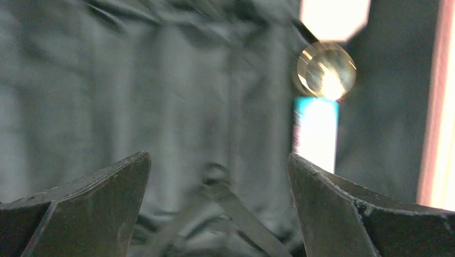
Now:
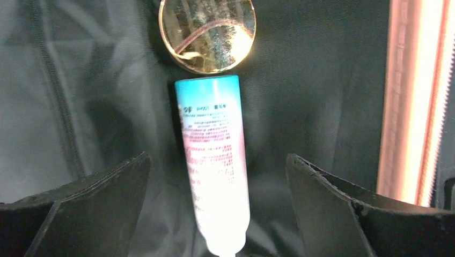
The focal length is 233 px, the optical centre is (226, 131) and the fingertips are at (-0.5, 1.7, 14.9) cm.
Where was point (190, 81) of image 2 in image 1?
[305, 98]
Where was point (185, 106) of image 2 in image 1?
[299, 111]
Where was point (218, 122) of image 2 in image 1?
[317, 124]
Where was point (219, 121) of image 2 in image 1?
[317, 123]
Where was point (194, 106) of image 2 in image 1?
[304, 113]
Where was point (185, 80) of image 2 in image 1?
[302, 97]
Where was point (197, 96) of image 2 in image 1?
[307, 107]
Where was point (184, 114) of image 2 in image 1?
[298, 115]
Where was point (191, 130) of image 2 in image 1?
[299, 126]
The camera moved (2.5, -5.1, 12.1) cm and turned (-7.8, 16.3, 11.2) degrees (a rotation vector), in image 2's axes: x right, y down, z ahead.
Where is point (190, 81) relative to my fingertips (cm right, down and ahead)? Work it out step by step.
Same point in image 1: (305, 98)
Lens distortion: small
With the camera's turn undone = (305, 98) rotated by (7.8, -16.3, -11.2) degrees = (227, 59)
Disparity in x = 227 - 190 = 37 px
Pixels from centre = 227 - 226 = 1 px
Depth = (focal length * move right - pixels from centre * move ahead) / disparity = (233 * 2.5 - 1 * 12.1) / 37 = (582.5 - 12.1) / 37 = 570.4 / 37 = 15.4 cm
Right of the camera = (x - centre x) * depth / focal length = (190 - 226) * 15.4 / 233 = -2.4 cm
Down from the camera = (y - centre y) * depth / focal length = (81 - 131) * 15.4 / 233 = -3.3 cm
Offset = (right, down, depth) - fingertips = (-2.4, -3.3, 15.4) - (-0.5, 1.7, 14.9) = (-1.9, -5.0, 0.5) cm
If I closed now, would that point be between the fingertips? no
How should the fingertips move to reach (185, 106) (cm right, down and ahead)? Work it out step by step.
Same point in image 1: (299, 111)
Lens distortion: small
With the camera's turn undone = (299, 111) rotated by (7.8, -16.3, -11.2) degrees = (223, 73)
Disparity in x = 223 - 185 = 38 px
Pixels from centre = 223 - 226 = -3 px
Depth = (focal length * move right - pixels from centre * move ahead) / disparity = (233 * 2.5 - (-3) * 12.1) / 38 = (582.5 - (-36.3)) / 38 = 618.8 / 38 = 16.3 cm
Right of the camera = (x - centre x) * depth / focal length = (185 - 226) * 16.3 / 233 = -2.9 cm
Down from the camera = (y - centre y) * depth / focal length = (106 - 131) * 16.3 / 233 = -1.7 cm
Offset = (right, down, depth) - fingertips = (-2.9, -1.7, 16.3) - (-0.5, 1.7, 14.9) = (-2.4, -3.4, 1.4) cm
If I closed now, would that point be between the fingertips? no
